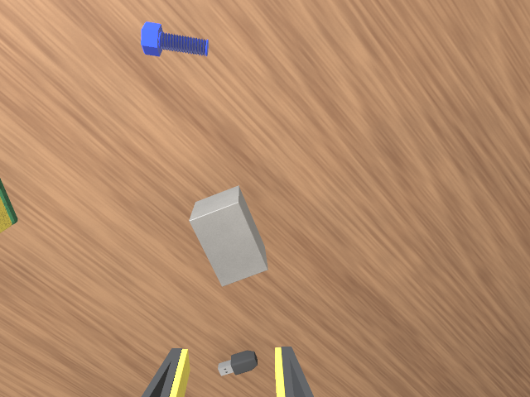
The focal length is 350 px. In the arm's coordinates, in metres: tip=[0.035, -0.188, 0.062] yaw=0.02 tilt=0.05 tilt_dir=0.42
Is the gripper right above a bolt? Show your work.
Bolt: pixel (169, 41)
Spot straight below the gripper: (235, 239)
Offset right in the image: about -0.036 m
Offset up in the image: about 0.119 m
Image right, in the arm's axes = (cos(yaw), sin(yaw)) = (cos(0.02), sin(0.02)) = (1.000, 0.020)
Image up, in the arm's axes = (-sin(yaw), cos(yaw)) = (-0.020, 1.000)
Move = offset right * image right + offset up * image up = -0.036 * (1.000, 0.020) + 0.119 * (-0.020, 1.000) = (-0.038, 0.118) m
Goal = tip + move = (0.035, -0.188) + (-0.038, 0.118) = (-0.003, -0.070) m
Length of the move = sqrt((-0.038)^2 + 0.118^2) = 0.124 m
Lined up (within 0.02 m)? 0.124 >= 0.02, so no
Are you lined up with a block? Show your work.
Block: pixel (228, 236)
Spot straight below the gripper: (235, 239)
Offset right in the image: about -0.004 m
Offset up in the image: about 0.003 m
Image right, in the arm's axes = (cos(yaw), sin(yaw)) = (cos(0.02), sin(0.02)) = (1.000, 0.020)
Image up, in the arm's axes = (-sin(yaw), cos(yaw)) = (-0.020, 1.000)
Move = offset right * image right + offset up * image up = -0.004 * (1.000, 0.020) + 0.003 * (-0.020, 1.000) = (-0.004, 0.003) m
Goal = tip + move = (0.035, -0.188) + (-0.004, 0.003) = (0.031, -0.185) m
Length of the move = sqrt((-0.004)^2 + 0.003^2) = 0.005 m
Lined up (within 0.02 m)? 0.005 < 0.02, so yes
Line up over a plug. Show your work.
Plug: pixel (238, 363)
Spot straight below the gripper: (235, 239)
Offset right in the image: about -0.001 m
Offset up in the image: about -0.124 m
Image right, in the arm's axes = (cos(yaw), sin(yaw)) = (cos(0.02), sin(0.02)) = (1.000, 0.020)
Image up, in the arm's axes = (-sin(yaw), cos(yaw)) = (-0.020, 1.000)
Move = offset right * image right + offset up * image up = -0.001 * (1.000, 0.020) + (-0.124) * (-0.020, 1.000) = (0.001, -0.124) m
Goal = tip + move = (0.035, -0.188) + (0.001, -0.124) = (0.036, -0.312) m
Length of the move = sqrt(0.001^2 + (-0.124)^2) = 0.124 m
Already lined up (within 0.02 m)? 0.124 >= 0.02, so no
